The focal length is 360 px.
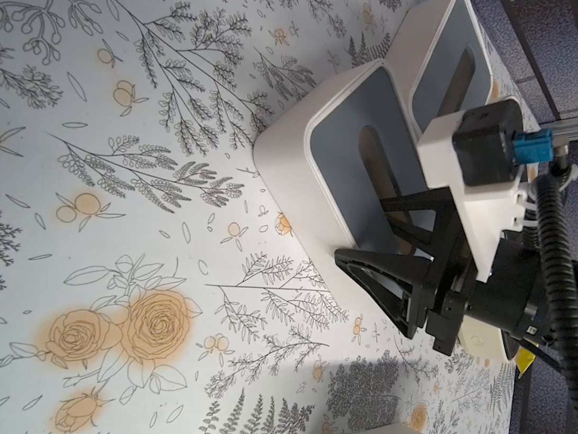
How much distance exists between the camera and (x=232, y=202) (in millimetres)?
265

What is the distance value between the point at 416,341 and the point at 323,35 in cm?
33.7

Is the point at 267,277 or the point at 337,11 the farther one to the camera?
the point at 337,11

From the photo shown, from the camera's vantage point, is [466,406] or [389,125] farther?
[466,406]

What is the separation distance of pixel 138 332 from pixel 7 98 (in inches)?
5.02

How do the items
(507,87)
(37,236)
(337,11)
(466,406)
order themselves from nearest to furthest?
(37,236) → (337,11) → (466,406) → (507,87)

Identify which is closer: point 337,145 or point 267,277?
point 337,145

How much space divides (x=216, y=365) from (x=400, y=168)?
0.674 feet

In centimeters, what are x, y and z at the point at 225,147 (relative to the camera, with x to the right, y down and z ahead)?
(-4.2, -4.4, 26.3)

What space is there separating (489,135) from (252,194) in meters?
0.166

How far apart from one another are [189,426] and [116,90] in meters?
0.200

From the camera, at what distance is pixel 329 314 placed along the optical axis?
0.327 metres

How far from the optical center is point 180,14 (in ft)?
0.807

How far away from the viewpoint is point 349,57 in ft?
1.142

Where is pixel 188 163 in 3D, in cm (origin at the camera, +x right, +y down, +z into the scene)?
(-6.2, -3.1, 24.6)

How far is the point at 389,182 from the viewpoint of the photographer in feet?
0.977

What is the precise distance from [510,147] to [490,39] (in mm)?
524

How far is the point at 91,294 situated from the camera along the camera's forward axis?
8.25 inches

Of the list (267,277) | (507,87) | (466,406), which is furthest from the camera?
(507,87)

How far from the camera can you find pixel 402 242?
0.306 m

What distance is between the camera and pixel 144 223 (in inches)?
8.98

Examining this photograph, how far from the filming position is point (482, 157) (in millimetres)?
177

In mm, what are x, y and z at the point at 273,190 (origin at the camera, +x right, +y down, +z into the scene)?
(-9, -18, 280)
